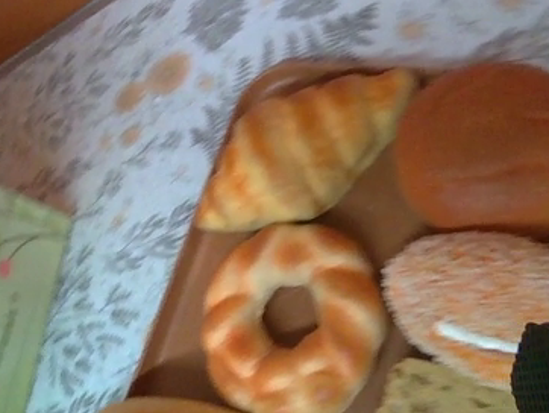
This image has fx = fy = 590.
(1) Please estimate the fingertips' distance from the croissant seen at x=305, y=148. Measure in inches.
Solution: 9.0 inches
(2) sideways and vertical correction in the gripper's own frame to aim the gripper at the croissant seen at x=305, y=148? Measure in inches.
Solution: right 1.5 inches; down 2.6 inches
